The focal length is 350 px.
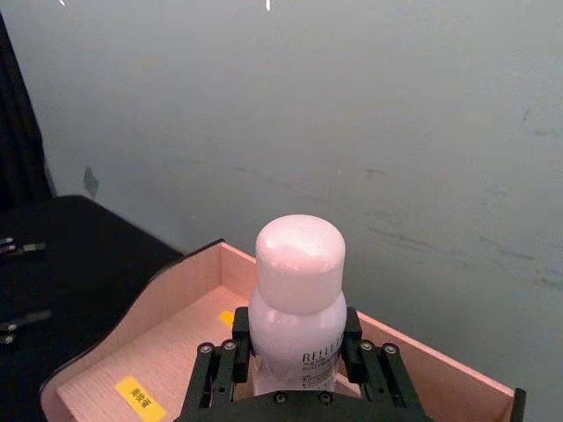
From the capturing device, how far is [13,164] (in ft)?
2.597

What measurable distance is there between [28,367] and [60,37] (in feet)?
1.779

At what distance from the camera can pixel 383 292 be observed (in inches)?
14.44

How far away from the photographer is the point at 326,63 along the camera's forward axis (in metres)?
0.319

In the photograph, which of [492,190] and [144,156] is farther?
[144,156]

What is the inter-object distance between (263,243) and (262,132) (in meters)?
0.287

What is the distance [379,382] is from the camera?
12.2cm

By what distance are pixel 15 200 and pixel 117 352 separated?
2.404 ft

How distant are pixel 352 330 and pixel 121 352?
0.234m

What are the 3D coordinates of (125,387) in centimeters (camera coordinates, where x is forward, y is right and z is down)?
(26.6, -11.9, 13.7)

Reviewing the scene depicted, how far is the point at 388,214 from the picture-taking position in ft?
1.092

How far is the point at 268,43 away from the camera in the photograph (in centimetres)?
34.9

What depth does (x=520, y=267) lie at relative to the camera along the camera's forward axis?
27.7cm

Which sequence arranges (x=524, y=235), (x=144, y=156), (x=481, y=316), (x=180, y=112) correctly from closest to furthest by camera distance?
(x=524, y=235)
(x=481, y=316)
(x=180, y=112)
(x=144, y=156)

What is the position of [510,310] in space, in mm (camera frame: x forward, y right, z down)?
(292, 197, 85)

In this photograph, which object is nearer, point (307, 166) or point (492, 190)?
point (492, 190)

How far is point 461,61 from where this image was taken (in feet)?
0.831

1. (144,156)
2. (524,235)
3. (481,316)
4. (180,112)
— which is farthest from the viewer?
(144,156)

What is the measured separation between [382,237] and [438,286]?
6.8cm

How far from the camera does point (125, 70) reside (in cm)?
51.8

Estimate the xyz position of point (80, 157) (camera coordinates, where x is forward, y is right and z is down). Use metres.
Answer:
(0.729, -0.421, -0.113)

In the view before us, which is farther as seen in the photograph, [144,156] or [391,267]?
[144,156]

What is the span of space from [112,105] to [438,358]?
0.586 metres
